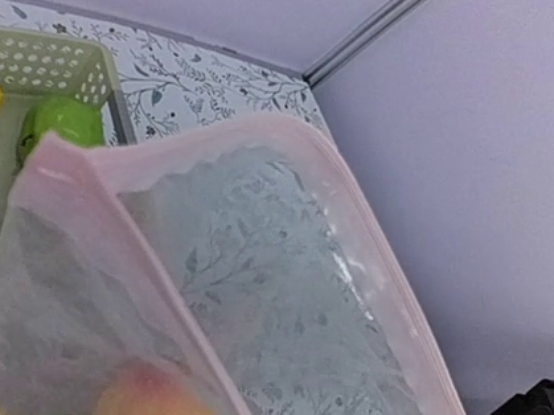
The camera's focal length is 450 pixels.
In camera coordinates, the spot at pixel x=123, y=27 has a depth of 571 mm.
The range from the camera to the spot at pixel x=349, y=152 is 871 mm.
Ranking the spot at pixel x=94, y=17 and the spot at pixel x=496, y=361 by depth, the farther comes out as the spot at pixel x=496, y=361.
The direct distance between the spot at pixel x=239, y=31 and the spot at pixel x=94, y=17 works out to 257 mm.
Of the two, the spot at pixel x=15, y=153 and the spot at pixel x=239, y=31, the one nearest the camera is the spot at pixel x=15, y=153.
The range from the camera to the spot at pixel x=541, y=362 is 604 mm.
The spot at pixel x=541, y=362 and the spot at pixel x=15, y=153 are 765 mm apart.
